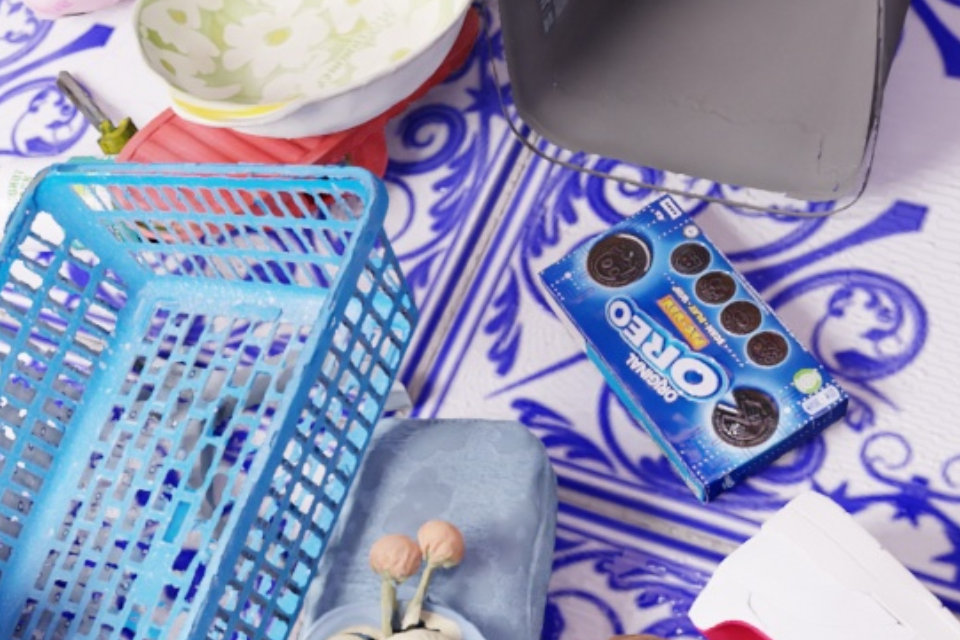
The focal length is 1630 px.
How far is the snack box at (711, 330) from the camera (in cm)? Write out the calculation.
Edges: (590, 236), (771, 460)
Actual size parallel to the image plane ~ 14.4 cm
Size in pixels = sqrt((771 - 590)**2 + (460 - 236)**2) = 288 px
Depth = focal length * actual size / size in pixels = 1630 * 14.4 / 288 = 81.5 cm
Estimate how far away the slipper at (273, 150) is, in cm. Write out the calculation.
Edges: (117, 159), (476, 40)
Actual size parallel to the image plane ~ 21.4 cm
Size in pixels = sqrt((476 - 117)**2 + (159 - 40)**2) = 378 px
Depth = focal length * actual size / size in pixels = 1630 * 21.4 / 378 = 92.3 cm
